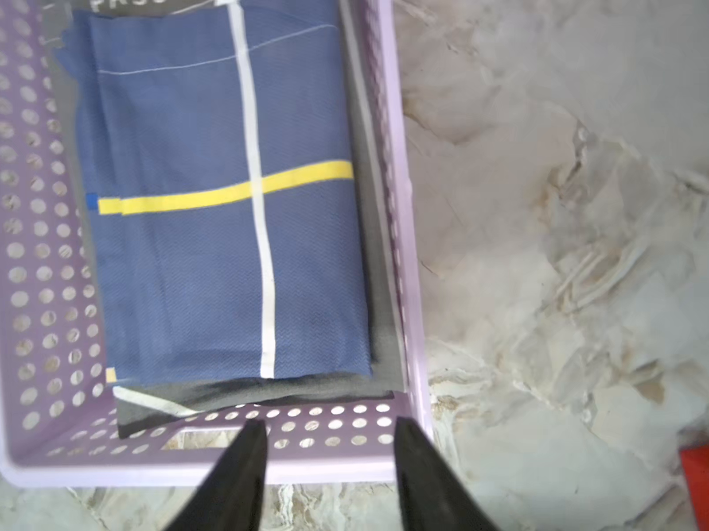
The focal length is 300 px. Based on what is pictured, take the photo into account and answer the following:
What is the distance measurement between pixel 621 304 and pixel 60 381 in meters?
0.401

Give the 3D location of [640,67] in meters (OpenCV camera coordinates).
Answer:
(0.199, -0.130, 0.224)

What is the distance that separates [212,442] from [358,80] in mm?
219

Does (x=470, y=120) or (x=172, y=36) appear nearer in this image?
(x=172, y=36)

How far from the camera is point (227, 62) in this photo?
166 mm

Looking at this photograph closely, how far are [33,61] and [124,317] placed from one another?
0.177 m

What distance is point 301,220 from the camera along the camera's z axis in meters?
0.165

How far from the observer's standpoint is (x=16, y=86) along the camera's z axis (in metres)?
0.177

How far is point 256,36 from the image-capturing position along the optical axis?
6.39 inches

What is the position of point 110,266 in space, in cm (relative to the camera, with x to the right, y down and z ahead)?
(-15.7, 0.0, 18.0)

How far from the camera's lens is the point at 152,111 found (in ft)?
0.560

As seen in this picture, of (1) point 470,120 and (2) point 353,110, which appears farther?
(1) point 470,120

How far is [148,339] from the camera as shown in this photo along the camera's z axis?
178 millimetres

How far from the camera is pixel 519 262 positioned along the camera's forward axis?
0.230 m

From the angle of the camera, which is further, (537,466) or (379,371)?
(537,466)

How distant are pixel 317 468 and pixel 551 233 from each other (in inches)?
8.45

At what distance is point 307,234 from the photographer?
16.5cm

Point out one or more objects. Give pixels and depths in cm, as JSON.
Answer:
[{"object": "basket", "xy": [5, 276], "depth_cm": 16.9}, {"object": "pillowcase", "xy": [212, 257], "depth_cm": 17.6}]
